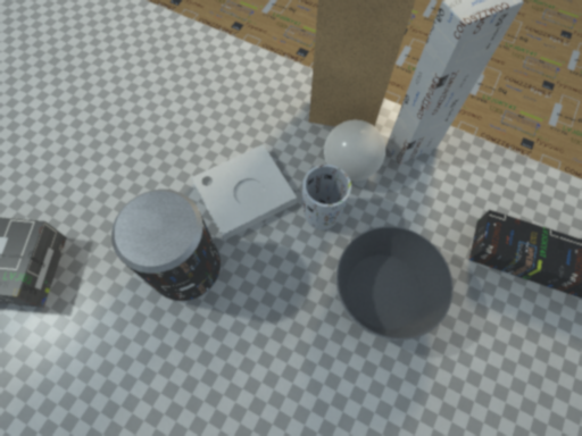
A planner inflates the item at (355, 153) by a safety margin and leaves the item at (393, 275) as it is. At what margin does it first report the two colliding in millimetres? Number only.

64

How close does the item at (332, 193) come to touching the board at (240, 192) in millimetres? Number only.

10

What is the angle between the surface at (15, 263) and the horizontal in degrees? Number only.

0

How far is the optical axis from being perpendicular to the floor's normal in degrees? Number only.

66

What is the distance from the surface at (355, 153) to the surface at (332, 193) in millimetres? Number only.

51

